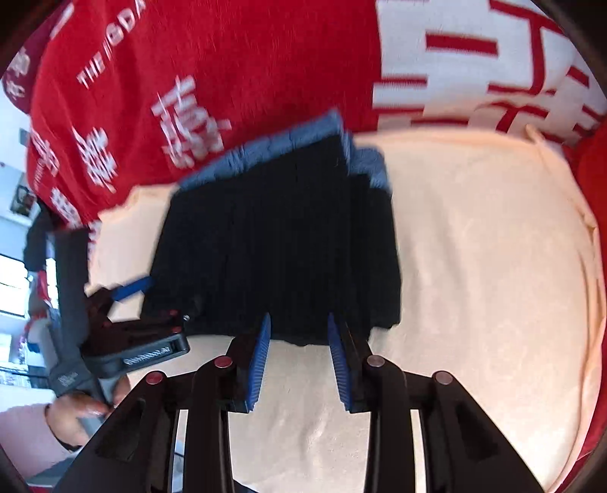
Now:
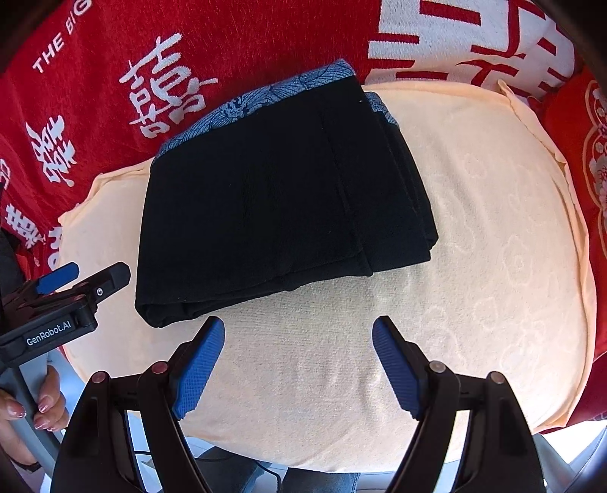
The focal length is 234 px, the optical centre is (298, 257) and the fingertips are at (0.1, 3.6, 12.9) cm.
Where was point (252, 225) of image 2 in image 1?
[226, 276]
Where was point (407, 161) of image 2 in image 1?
[376, 231]
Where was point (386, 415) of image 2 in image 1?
[321, 469]
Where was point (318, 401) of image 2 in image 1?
[264, 438]
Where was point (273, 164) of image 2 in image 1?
[251, 224]
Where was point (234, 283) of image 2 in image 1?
[210, 325]
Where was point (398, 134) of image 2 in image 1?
[380, 199]
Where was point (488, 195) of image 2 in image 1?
[487, 268]
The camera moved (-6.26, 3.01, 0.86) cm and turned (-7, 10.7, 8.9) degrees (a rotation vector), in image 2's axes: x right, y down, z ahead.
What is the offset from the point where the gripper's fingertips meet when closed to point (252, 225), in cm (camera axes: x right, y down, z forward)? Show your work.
Match in image 1: (226, 276)
Lens distortion: small
Without the rotation = (226, 276) rotated by (7, -10.7, -8.9) degrees = (177, 263)
Shift in x = 177 - 252 = -75 px
Pixels from centre = 177 - 298 = -121 px
Depth = (focal length · move right - pixels from centre · move ahead) / shift = (234 · (-6.26) - (-121) · 0.86) / (-75) = (-1464.84 - (-104.06)) / (-75) = -1360.78 / (-75) = 18.1 cm
Right of the camera = (x - centre x) · depth / focal length = (252 - 298) · 18.1 / 234 = -3.6 cm
Down from the camera = (y - centre y) · depth / focal length = (225 - 257) · 18.1 / 234 = -2.5 cm
Offset = (right, down, depth) - fingertips = (-3.6, -2.5, 18.1) - (0.1, 3.6, 12.9) = (-3.7, -6.1, 5.2) cm
Between the fingers? no
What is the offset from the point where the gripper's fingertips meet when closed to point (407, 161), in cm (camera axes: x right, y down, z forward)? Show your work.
Match in image 1: (376, 231)
Lens distortion: too large to triangulate
Estimated depth ≈ 16.0 cm
Right of the camera ≈ 8.7 cm
Down from the camera ≈ -7.6 cm
Offset = (right, down, depth) - fingertips = (8.7, -7.6, 16.0) - (0.1, 3.6, 12.9) = (8.6, -11.2, 3.1) cm
Between the fingers? no
